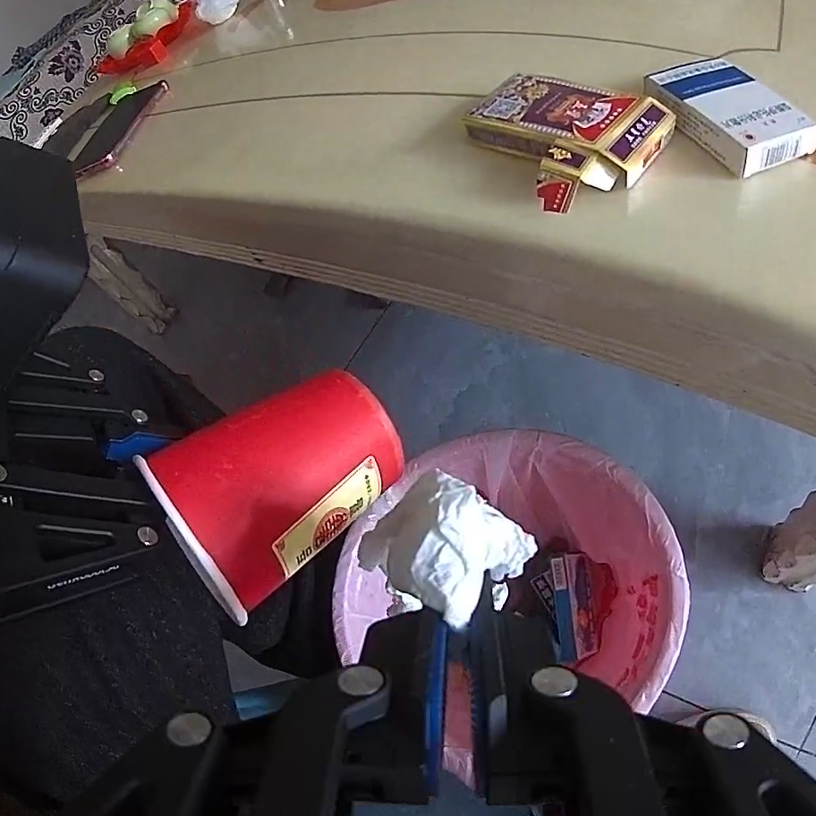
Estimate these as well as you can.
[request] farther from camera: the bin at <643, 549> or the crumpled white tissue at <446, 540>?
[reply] bin
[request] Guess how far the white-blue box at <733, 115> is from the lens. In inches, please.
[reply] 8.8
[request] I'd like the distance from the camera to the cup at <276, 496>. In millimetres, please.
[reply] 167
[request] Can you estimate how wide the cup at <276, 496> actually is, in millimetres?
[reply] 56
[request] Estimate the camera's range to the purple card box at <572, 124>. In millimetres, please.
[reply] 241
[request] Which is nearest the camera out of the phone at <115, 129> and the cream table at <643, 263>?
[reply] cream table
